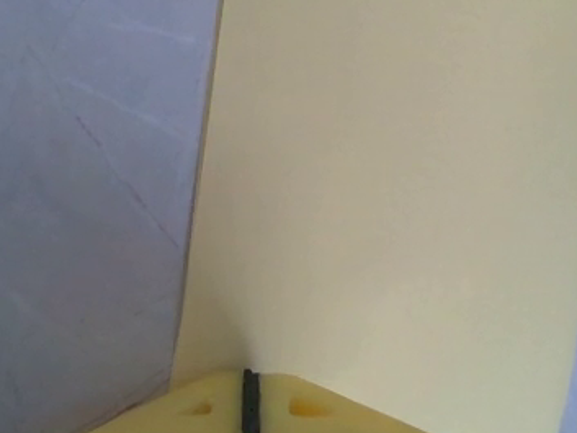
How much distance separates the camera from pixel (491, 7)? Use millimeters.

106 millimeters.

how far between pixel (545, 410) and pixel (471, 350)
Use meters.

0.038 meters.

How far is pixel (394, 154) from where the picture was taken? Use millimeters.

102 millimeters.

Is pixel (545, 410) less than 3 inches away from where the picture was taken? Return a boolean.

False

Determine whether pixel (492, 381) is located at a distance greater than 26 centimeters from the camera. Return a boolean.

False

